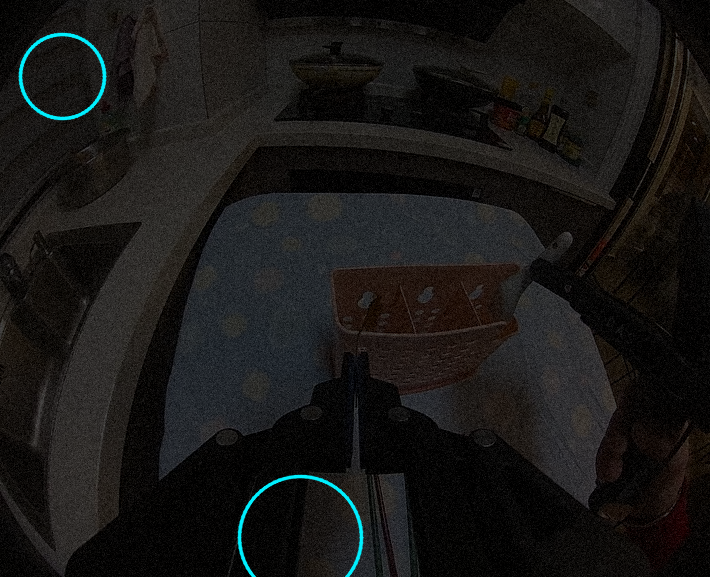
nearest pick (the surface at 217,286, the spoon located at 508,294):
the spoon located at 508,294
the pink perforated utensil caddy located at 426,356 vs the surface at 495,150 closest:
the pink perforated utensil caddy located at 426,356
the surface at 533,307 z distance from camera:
392 mm
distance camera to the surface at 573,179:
689 mm
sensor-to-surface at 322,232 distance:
447 mm
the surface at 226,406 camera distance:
262 mm
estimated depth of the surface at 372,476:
234 mm
